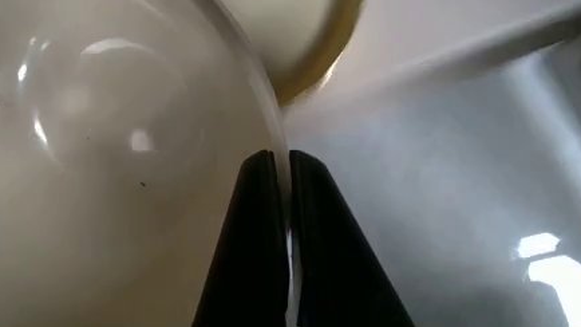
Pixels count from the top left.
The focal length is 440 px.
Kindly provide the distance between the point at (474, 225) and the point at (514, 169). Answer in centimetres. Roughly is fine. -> about 9 cm
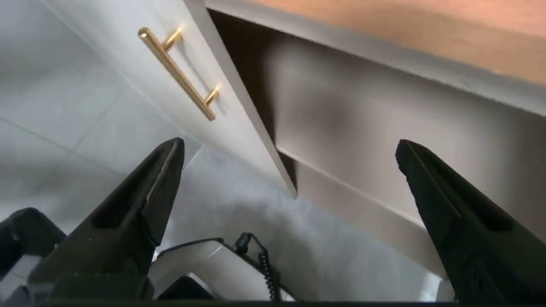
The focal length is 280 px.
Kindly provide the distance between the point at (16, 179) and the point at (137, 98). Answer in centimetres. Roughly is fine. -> about 32 cm
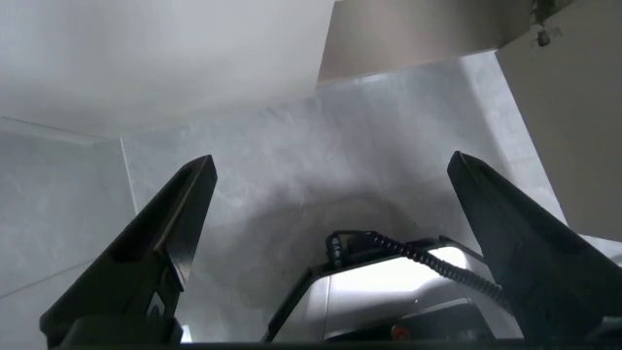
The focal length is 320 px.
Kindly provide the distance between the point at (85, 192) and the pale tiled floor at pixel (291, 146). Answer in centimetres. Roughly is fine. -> about 41 cm
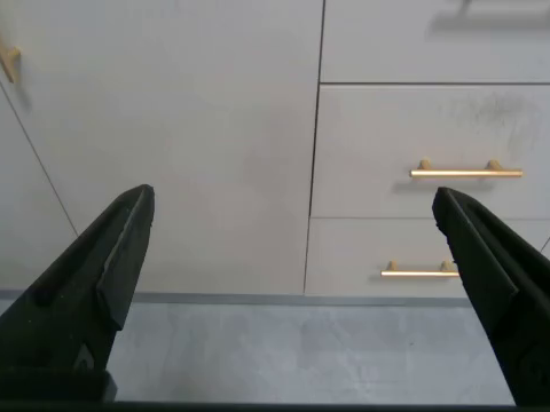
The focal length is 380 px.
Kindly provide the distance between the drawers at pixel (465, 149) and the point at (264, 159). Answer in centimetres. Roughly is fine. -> about 29 cm
